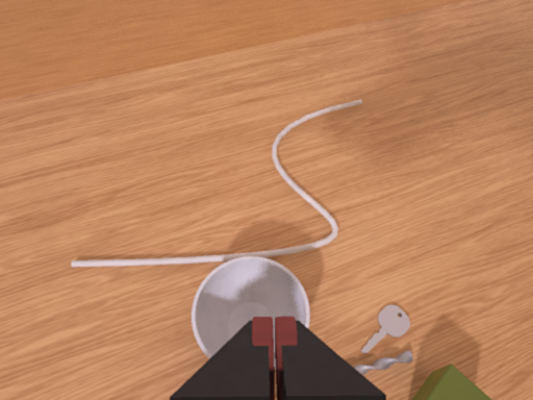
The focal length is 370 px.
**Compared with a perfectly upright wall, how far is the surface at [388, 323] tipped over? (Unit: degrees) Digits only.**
90

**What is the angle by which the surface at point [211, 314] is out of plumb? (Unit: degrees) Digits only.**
40

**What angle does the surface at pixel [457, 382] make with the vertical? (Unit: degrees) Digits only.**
90

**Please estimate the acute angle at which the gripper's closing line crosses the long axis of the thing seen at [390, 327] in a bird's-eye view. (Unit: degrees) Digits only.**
38

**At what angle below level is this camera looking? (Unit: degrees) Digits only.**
56

